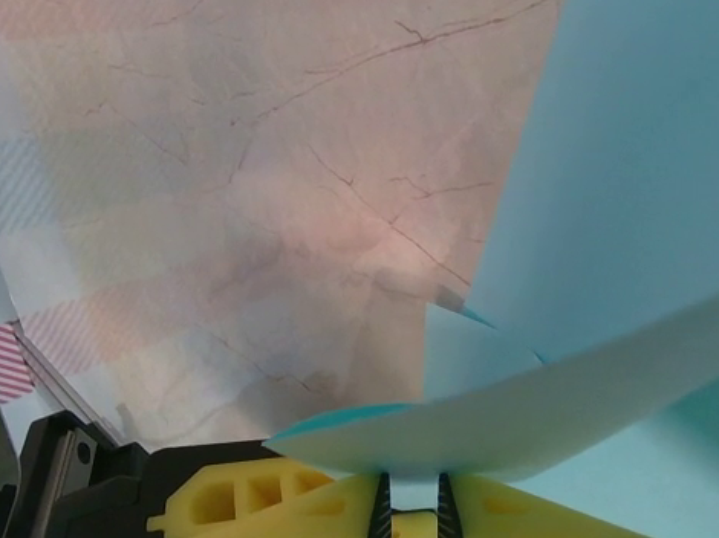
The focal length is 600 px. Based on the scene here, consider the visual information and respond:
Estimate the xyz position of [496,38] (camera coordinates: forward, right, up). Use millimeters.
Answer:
(98, 23, 38)

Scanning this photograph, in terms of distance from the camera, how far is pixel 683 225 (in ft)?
0.274

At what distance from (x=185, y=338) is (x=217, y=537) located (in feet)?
0.643

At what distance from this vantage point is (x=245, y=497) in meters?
0.141

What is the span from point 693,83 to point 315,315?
0.380ft

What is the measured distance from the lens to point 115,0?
0.200 metres

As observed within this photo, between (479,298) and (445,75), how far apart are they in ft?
0.143

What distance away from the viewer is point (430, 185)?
4.72 inches

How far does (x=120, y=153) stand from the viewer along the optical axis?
24.3cm

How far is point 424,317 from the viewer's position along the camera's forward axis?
135mm

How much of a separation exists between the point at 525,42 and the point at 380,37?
3.4 cm

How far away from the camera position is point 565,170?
0.096 metres

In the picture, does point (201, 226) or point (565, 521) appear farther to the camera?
point (201, 226)

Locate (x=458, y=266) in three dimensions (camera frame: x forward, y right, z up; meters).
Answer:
(0.122, 0.020, 0.000)

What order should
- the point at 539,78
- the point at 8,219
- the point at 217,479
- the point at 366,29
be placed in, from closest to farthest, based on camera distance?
the point at 539,78, the point at 366,29, the point at 217,479, the point at 8,219

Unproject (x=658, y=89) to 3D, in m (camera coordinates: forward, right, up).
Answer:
(0.080, 0.041, 0.025)

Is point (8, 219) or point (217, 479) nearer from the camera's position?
point (217, 479)

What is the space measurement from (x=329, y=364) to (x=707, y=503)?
0.104 m

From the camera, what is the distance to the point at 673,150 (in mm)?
81

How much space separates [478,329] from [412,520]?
0.050 m

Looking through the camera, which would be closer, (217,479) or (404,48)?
(404,48)

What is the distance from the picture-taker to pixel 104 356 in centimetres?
37.7

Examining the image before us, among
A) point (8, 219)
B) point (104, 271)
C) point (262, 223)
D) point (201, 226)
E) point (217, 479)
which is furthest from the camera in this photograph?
point (8, 219)
